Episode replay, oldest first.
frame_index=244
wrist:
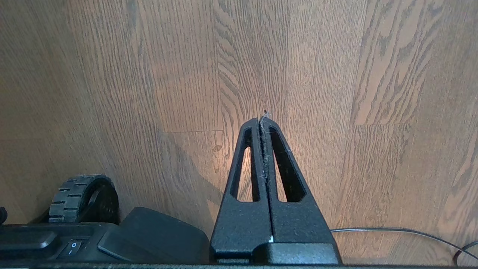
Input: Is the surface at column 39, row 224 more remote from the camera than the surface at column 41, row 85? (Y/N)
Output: N
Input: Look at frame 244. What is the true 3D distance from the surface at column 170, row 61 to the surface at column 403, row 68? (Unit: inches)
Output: 16.6 in
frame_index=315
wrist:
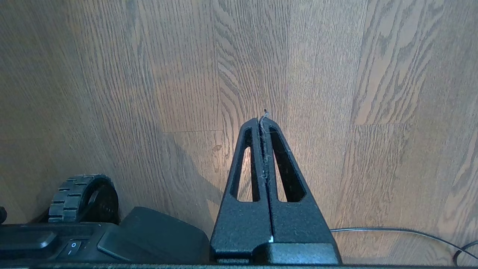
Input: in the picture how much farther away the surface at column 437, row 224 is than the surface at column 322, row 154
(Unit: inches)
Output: 3.1 in
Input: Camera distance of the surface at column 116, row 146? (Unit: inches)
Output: 19.9 in
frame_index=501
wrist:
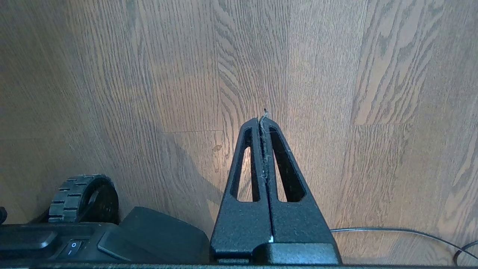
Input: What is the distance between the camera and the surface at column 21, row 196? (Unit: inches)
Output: 22.3 in
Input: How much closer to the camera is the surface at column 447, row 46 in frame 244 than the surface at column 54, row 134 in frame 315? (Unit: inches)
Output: 3.3 in
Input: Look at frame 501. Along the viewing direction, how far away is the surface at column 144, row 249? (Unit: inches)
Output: 14.8 in
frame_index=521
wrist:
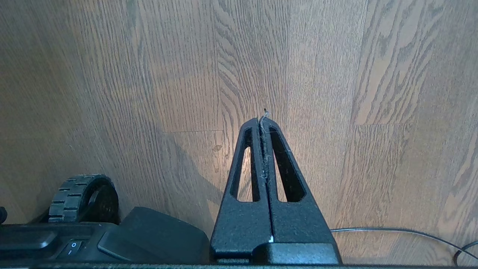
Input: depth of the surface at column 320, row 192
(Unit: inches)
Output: 21.0 in
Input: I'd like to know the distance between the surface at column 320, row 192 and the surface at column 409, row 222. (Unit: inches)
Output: 9.6 in
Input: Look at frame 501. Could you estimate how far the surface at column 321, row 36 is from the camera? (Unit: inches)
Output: 16.0 in
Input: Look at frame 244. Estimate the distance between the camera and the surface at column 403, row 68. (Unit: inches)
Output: 16.8 in
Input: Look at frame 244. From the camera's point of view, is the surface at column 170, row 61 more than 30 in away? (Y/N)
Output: N
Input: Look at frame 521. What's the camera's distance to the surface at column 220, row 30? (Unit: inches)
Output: 16.1 in
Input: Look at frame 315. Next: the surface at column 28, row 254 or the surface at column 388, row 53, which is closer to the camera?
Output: The surface at column 28, row 254
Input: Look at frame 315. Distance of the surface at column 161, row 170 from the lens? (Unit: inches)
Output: 20.8 in
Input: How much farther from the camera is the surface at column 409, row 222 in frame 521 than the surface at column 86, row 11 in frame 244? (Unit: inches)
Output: 6.6 in
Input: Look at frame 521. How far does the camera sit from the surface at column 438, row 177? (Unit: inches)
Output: 20.5 in
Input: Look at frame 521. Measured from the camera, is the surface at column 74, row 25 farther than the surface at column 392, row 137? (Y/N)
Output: N
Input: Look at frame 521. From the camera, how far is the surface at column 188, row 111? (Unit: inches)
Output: 18.5 in
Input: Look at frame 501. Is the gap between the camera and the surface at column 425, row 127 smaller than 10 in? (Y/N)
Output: N
